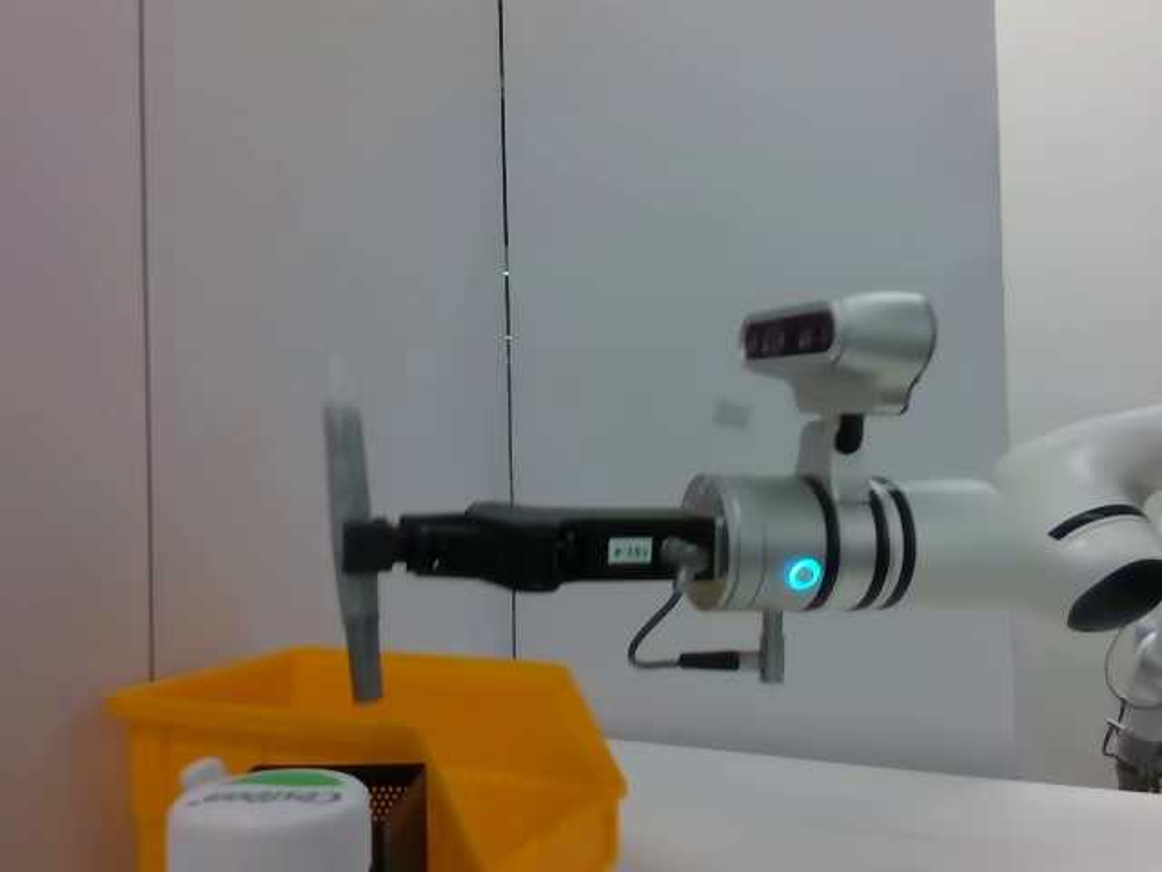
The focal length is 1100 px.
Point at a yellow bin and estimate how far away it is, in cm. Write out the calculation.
Location: (527, 785)
Edges: (131, 760), (612, 760)
Size in pixels = 612 - 131 = 481 px
Actual size: about 23.6 cm
Distance from the camera = focal length * actual size / size in pixels = 1100 * 23.6 / 481 = 54.0 cm
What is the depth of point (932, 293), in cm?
83.1
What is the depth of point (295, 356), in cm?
70.0
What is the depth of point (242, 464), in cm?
65.5
